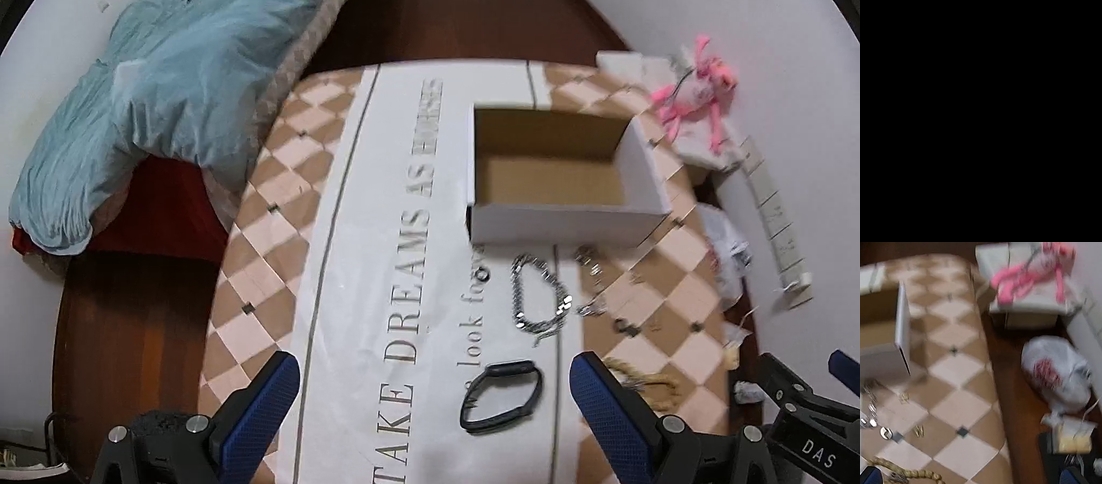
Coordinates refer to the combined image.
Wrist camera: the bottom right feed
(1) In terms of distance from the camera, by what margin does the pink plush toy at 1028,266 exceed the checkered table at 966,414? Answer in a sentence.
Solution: The depth gap between the checkered table at 966,414 and the farther pink plush toy at 1028,266 is 533 millimetres.
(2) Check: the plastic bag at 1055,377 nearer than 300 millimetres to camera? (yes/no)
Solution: No.
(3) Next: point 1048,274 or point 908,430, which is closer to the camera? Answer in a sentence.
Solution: Looking at point 1048,274 and point 908,430, what sits nearer the lens is point 908,430.
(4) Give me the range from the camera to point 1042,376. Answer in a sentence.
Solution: Relative to the camera, point 1042,376 sits at a depth of 650 millimetres.
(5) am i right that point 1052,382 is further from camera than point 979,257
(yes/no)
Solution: No.
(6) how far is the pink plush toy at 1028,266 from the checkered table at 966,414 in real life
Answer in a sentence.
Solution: A straight line from the checkered table at 966,414 to the pink plush toy at 1028,266 would be 741 millimetres long.
